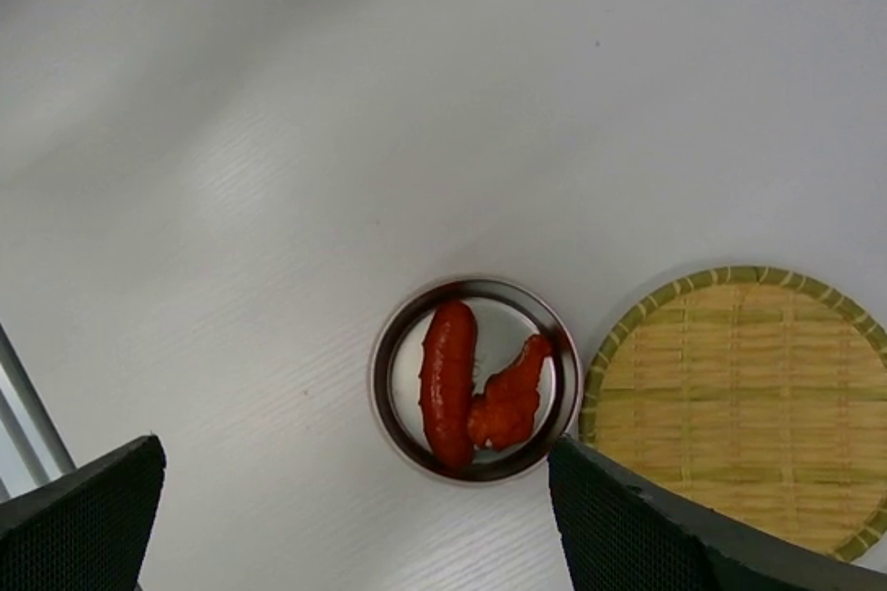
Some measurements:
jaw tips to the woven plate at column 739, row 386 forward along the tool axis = 14.1 centimeters
